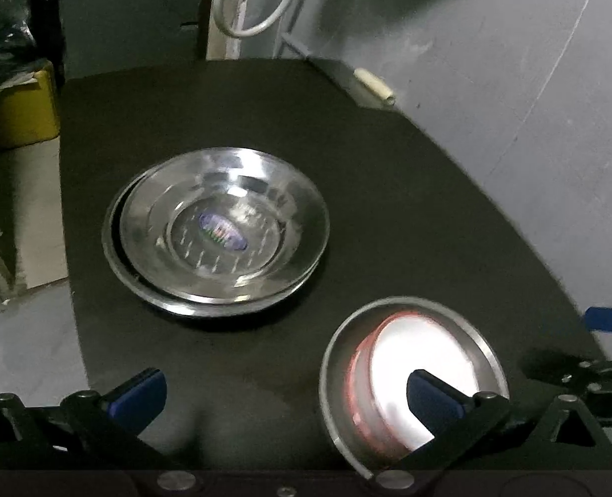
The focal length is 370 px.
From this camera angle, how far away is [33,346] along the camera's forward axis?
0.857 metres

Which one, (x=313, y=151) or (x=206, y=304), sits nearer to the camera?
(x=206, y=304)

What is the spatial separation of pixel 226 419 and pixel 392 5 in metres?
0.608

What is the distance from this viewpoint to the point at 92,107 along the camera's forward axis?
393 millimetres

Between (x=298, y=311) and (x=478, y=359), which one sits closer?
(x=478, y=359)

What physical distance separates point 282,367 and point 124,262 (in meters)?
0.128

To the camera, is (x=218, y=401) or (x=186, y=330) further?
(x=186, y=330)

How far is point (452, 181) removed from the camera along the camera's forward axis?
456 millimetres

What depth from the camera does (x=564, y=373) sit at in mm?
156

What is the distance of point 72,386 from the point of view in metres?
0.825

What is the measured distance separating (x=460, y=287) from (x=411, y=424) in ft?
0.672

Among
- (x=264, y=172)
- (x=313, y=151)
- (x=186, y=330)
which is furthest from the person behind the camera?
(x=313, y=151)

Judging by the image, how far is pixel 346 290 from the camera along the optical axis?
11.75 inches

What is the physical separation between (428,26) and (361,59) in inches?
6.39

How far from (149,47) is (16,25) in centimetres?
79.2

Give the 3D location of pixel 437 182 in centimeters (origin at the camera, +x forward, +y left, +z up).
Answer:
(44.5, -16.6, 8.6)

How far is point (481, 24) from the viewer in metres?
0.385

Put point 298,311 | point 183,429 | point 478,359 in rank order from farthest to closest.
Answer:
point 298,311, point 478,359, point 183,429

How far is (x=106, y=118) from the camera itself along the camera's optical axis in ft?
1.253

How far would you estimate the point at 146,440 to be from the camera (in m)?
0.185

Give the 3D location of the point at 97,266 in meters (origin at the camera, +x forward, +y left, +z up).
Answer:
(0.255, 0.160, -0.011)

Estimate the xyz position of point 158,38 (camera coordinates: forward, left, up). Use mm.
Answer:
(974, 451, 676)

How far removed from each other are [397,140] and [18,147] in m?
1.732
